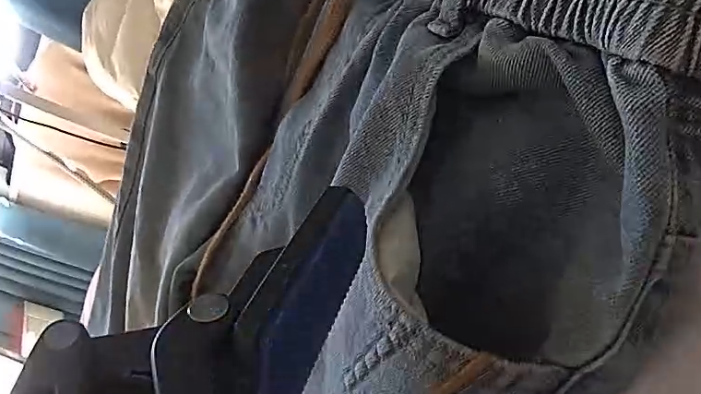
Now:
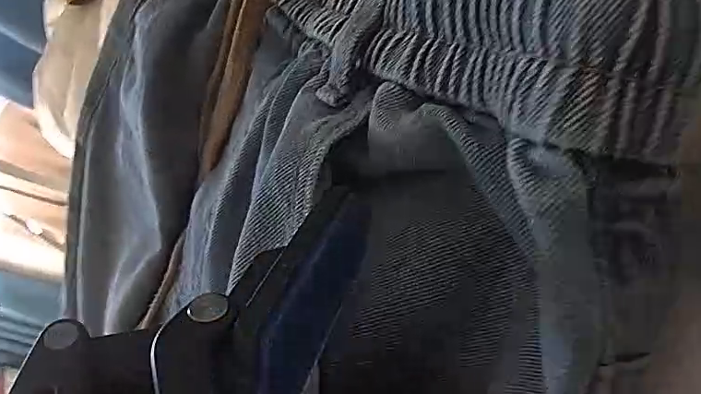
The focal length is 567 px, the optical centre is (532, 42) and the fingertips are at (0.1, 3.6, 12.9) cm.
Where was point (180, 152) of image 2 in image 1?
[265, 81]
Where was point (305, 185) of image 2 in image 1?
[421, 98]
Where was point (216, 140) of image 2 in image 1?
[308, 69]
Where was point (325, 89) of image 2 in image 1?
[435, 23]
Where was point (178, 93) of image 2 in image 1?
[268, 28]
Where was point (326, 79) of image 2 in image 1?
[436, 15]
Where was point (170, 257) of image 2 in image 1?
[247, 178]
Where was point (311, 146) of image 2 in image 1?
[426, 67]
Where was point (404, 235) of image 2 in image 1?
[503, 140]
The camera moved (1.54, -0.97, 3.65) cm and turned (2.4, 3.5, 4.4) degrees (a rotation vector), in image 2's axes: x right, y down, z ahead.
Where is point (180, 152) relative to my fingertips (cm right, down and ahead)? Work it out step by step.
In image 1: (265, 81)
Lens distortion: too large to triangulate
Depth by eye ≈ 24.2 cm
Right of the camera ≈ -17.8 cm
Down from the camera ≈ 5.5 cm
From the fingertips = (right, down, depth) - fingertips = (-17.8, 5.5, 24.2) - (0.1, 3.6, 12.9) = (-17.9, 1.9, 11.3) cm
Would the fingertips close on that exact spot? no
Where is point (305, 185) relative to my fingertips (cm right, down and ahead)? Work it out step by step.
In image 1: (421, 98)
Lens distortion: too large to triangulate
Depth by eye ≈ 13.9 cm
Right of the camera ≈ -6.0 cm
Down from the camera ≈ 3.8 cm
From the fingertips = (right, down, depth) - fingertips = (-6.0, 3.8, 13.9) - (0.1, 3.6, 12.9) = (-6.1, 0.2, 1.0) cm
Would the fingertips close on that exact spot? no
